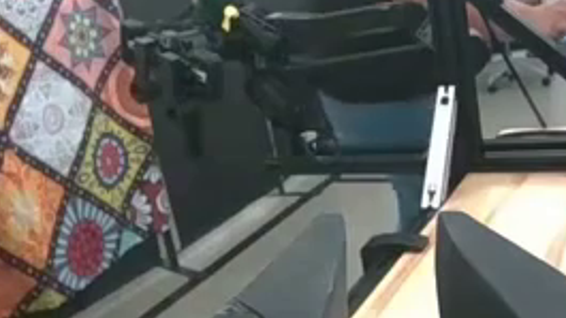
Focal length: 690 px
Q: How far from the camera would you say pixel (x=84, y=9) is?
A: ~2.58 metres
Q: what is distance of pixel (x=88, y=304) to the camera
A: ~2.67 metres
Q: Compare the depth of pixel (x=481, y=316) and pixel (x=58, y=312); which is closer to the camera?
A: Pixel (x=481, y=316)
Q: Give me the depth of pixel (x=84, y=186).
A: ~2.62 metres
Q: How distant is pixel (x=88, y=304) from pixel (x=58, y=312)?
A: ~0.13 metres
